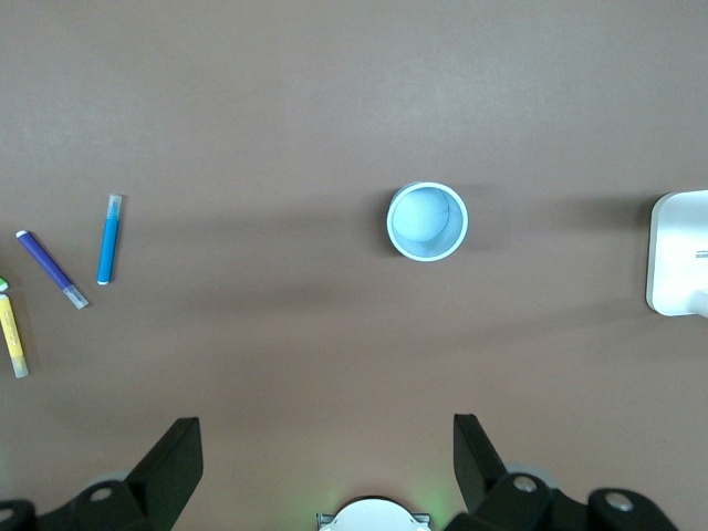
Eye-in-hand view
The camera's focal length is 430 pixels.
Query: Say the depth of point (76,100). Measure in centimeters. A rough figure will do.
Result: Roughly 55 cm.
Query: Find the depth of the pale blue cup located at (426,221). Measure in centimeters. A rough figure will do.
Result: Roughly 57 cm.
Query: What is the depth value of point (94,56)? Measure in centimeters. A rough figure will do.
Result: Roughly 54 cm.
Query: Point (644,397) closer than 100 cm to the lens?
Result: Yes.
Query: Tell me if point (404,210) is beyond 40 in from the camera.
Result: No.
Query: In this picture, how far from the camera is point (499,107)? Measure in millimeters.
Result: Roughly 537 mm.
